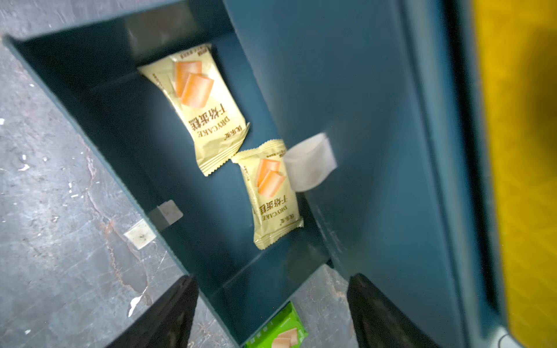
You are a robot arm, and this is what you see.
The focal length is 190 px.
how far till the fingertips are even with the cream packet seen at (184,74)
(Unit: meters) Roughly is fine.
That'd be 0.10 m.

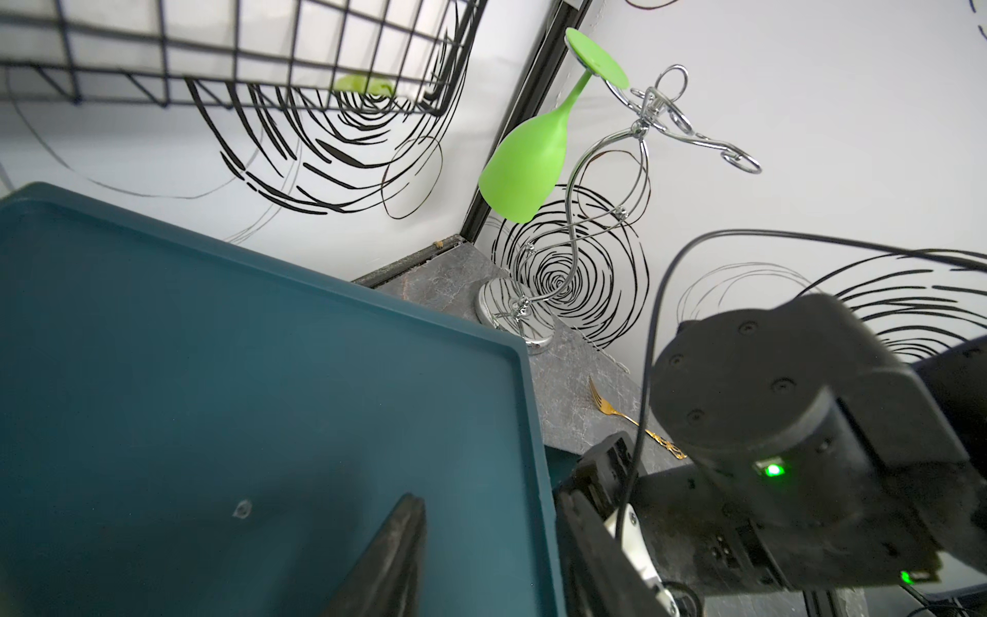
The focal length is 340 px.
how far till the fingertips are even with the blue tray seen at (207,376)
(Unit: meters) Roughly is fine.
That'd be 0.04 m.

